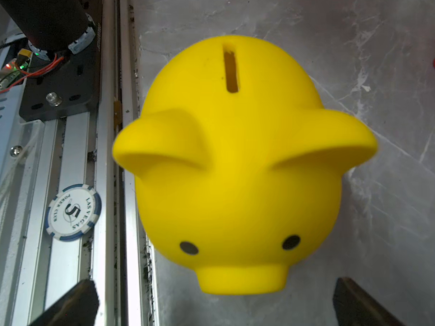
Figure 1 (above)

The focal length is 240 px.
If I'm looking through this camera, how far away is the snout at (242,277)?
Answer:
3.5 in.
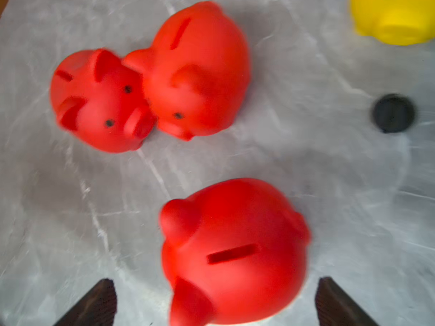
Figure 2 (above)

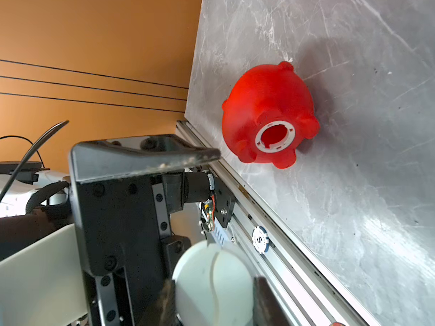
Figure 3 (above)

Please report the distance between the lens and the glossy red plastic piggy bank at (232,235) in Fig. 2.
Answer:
6.2 in.
